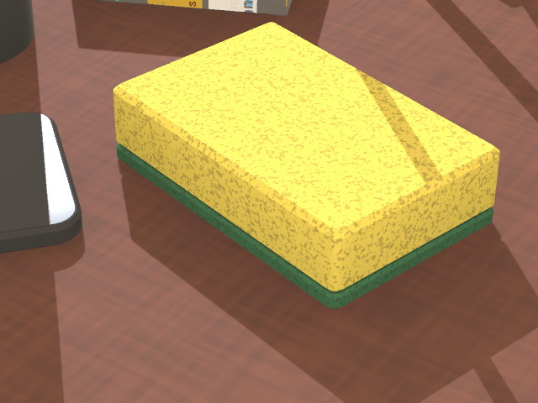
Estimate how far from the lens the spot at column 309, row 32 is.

61 cm

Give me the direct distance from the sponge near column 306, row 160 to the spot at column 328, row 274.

4 cm

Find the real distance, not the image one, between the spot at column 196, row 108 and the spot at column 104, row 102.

7 cm

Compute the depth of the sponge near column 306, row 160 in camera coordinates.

48 cm

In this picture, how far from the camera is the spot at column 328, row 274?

46 cm

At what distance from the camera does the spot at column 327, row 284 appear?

46 cm

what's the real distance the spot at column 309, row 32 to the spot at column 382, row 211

17 cm

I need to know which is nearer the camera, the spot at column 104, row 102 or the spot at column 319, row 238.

The spot at column 319, row 238

